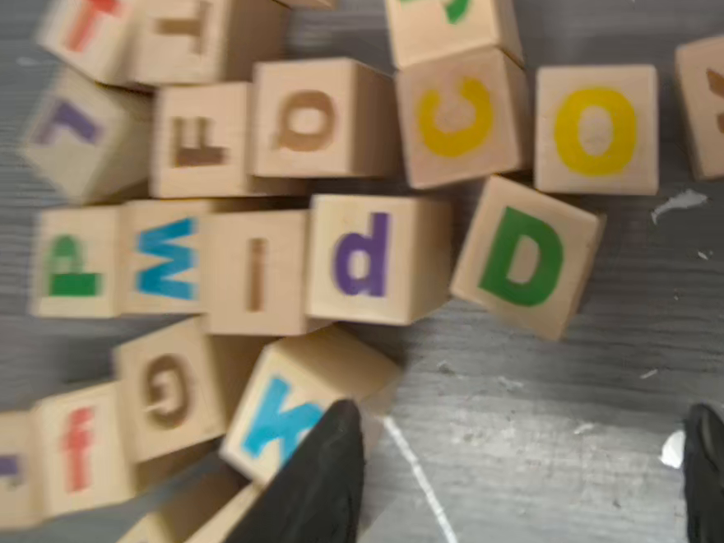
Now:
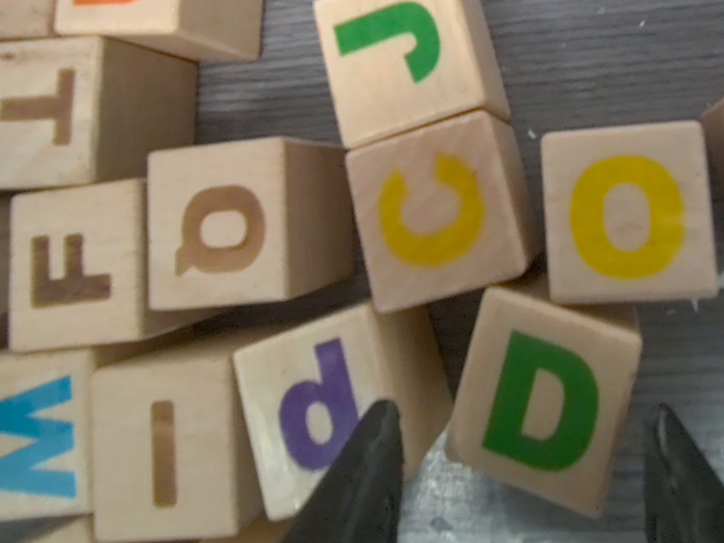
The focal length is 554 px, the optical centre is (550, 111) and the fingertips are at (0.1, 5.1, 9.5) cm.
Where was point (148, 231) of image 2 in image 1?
[254, 119]
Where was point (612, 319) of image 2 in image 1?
[579, 205]
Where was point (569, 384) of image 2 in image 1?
[543, 246]
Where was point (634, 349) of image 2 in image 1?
[593, 226]
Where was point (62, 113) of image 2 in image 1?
[199, 31]
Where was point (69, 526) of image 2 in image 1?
[187, 320]
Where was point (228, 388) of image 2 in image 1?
[303, 233]
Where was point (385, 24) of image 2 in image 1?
out of view
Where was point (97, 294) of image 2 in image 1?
[216, 161]
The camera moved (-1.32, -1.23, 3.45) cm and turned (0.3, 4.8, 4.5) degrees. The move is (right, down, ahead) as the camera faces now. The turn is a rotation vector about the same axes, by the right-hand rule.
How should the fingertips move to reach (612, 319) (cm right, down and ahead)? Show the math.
Match in image 1: (579, 205)
Lens distortion: small
With the camera's turn undone = (579, 205) rotated by (-0.3, -4.8, -4.5) degrees = (540, 207)
Shift in y = 207 - 319 = -112 px
Pixels from centre = 207 - 111 = 96 px
Depth = (focal length * move down - pixels from centre * move ahead) / shift = (554 * (-1.23) - 96 * 3.45) / (-112) = (-681.42 - 331.2) / (-112) = -1012.62 / (-112) = 9.0 cm
Right of the camera ~ 1.0 cm
Down from the camera ~ 3.2 cm
Offset = (right, down, depth) - fingertips = (1.0, 3.2, 9.0) - (0.1, 5.1, 9.5) = (0.9, -1.9, -0.5) cm
Is that point where the fingertips would close? no
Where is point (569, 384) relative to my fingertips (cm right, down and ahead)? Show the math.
Match in image 1: (543, 246)
Lens distortion: small
With the camera's turn undone = (543, 246) rotated by (-0.3, -4.8, -4.5) degrees = (507, 252)
Shift in y = 252 - 384 = -132 px
Pixels from centre = 252 - 111 = 141 px
Depth = (focal length * move down - pixels from centre * move ahead) / shift = (554 * (-1.23) - 141 * 3.45) / (-132) = (-681.42 - 486.45) / (-132) = -1167.87 / (-132) = 8.8 cm
Right of the camera ~ 0.3 cm
Down from the camera ~ 4.1 cm
Offset = (right, down, depth) - fingertips = (0.3, 4.1, 8.8) - (0.1, 5.1, 9.5) = (0.2, -1.0, -0.7) cm
Is that point where the fingertips would close? maybe
